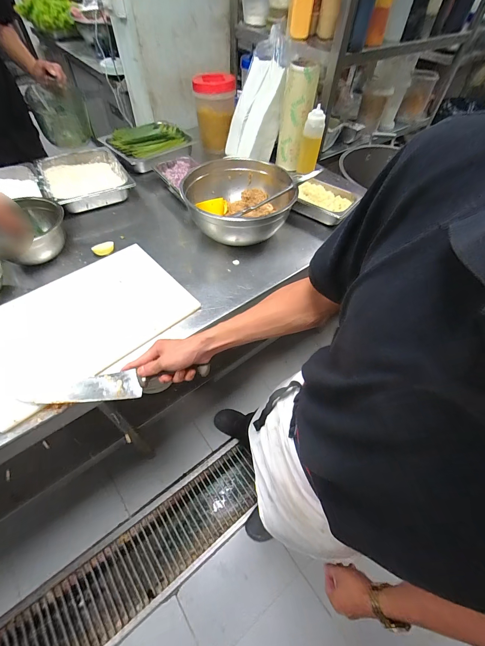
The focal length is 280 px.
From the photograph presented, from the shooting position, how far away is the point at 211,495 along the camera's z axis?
1.437 m

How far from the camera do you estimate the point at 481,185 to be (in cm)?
18.7

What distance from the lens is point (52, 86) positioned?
40.48 inches

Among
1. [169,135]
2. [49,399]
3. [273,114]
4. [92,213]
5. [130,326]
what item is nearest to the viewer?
[49,399]

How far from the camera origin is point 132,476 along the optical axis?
1278 millimetres

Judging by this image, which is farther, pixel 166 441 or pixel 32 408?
pixel 166 441

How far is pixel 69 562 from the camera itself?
1094 mm

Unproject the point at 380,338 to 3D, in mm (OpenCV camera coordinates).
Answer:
(109, 13, 225)

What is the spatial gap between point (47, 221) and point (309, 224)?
80.8 cm

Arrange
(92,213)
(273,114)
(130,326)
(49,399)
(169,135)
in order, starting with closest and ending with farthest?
(49,399), (130,326), (92,213), (273,114), (169,135)

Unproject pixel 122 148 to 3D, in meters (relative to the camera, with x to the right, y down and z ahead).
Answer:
(-0.501, -0.726, 1.182)

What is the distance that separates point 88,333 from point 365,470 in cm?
62.8

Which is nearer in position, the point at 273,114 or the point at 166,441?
the point at 273,114

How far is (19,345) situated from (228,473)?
1215 millimetres

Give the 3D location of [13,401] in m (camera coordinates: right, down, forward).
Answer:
(-0.449, 0.153, 0.557)

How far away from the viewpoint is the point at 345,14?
3.165 ft

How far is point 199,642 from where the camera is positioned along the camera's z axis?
100.2cm

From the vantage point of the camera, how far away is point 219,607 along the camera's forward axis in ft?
3.460

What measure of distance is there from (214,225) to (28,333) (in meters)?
0.517

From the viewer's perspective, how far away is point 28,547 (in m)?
1.088

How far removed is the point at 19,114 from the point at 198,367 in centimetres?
130.0

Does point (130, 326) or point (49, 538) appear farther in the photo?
point (49, 538)

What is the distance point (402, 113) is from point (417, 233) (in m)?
1.995
